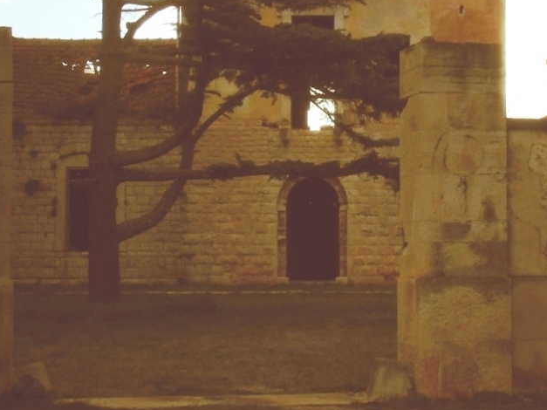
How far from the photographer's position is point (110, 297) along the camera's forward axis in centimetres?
1885

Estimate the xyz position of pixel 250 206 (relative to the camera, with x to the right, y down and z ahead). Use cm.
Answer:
(-48, 3, 2643)

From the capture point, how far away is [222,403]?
9337 mm

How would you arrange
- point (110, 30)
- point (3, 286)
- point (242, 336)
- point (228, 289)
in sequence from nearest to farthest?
1. point (3, 286)
2. point (242, 336)
3. point (110, 30)
4. point (228, 289)

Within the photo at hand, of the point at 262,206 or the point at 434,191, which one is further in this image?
the point at 262,206

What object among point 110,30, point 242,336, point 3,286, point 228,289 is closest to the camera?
point 3,286

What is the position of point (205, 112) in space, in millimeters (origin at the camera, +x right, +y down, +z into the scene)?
(-1421, -1970, 25801)

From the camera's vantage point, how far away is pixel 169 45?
88.8 ft

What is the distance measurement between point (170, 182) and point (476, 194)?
1771cm

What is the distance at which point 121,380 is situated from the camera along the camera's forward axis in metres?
11.3

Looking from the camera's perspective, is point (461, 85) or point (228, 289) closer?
point (461, 85)

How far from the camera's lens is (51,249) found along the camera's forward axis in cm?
2603

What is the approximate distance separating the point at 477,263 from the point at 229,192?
1751 cm

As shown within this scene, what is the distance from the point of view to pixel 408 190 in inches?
369

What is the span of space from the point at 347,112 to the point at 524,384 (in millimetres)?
17050

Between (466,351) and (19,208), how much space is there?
18324 mm

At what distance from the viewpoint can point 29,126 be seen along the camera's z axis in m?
26.0

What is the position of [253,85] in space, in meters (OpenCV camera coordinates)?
(-0.29, -1.81, 18.29)

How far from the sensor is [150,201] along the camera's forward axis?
86.1 ft

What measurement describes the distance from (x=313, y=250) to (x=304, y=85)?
35.8 feet

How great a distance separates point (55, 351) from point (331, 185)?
14.1 metres

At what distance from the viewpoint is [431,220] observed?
29.8 feet

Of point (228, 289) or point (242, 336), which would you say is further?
point (228, 289)
